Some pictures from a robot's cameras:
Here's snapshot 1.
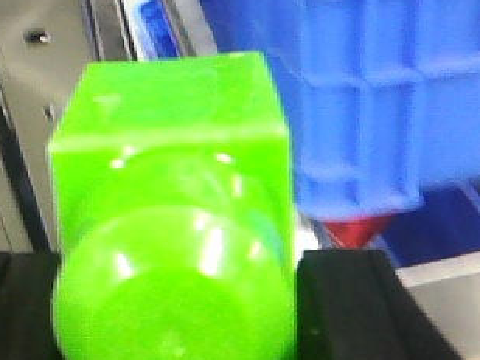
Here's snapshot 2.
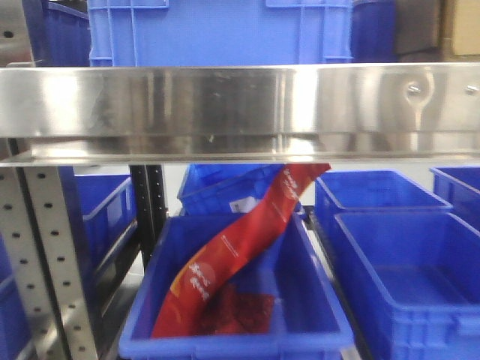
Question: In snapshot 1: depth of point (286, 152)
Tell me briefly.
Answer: Point (286, 152) appears at a camera distance of 10.3 centimetres.

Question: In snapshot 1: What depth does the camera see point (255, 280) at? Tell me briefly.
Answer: The distance from the camera to point (255, 280) is 9.4 centimetres.

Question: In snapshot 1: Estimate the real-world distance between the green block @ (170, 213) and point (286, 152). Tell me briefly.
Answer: The actual distance between the green block @ (170, 213) and point (286, 152) is close to 2.0 centimetres.

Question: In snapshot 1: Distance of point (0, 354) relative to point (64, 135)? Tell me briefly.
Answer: As the crow flies, point (64, 135) to point (0, 354) is 2.8 centimetres.

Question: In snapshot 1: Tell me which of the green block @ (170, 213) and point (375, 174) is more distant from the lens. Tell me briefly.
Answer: Between the green block @ (170, 213) and point (375, 174), the object deeper in the scene is point (375, 174).

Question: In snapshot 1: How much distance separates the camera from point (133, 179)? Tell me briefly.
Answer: From where the picture was taken, point (133, 179) is about 9.6 centimetres away.

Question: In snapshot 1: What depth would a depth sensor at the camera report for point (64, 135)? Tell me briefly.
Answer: The distance between the lens and point (64, 135) is 10.0 centimetres.

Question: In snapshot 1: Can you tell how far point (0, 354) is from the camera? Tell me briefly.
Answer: The depth of point (0, 354) is 9.1 centimetres.

